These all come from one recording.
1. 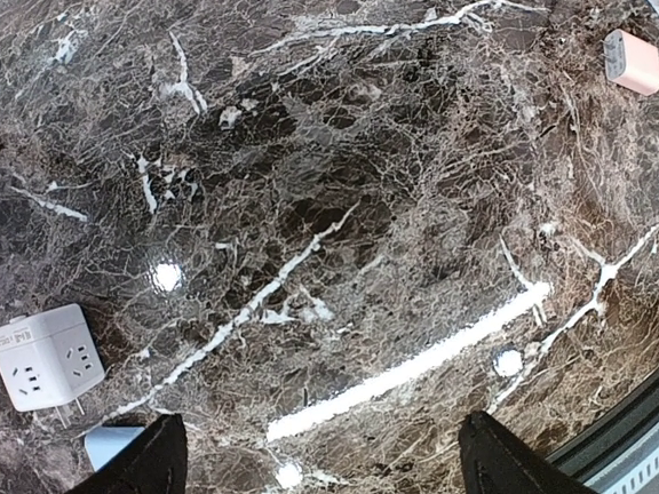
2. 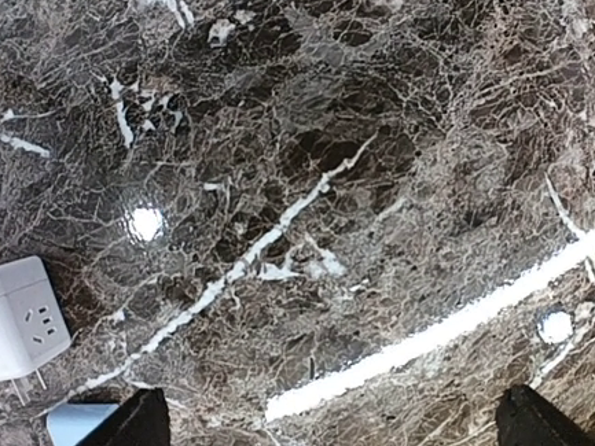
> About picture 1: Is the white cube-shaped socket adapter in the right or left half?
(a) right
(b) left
(b) left
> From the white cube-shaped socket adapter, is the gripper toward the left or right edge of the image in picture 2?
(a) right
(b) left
(a) right
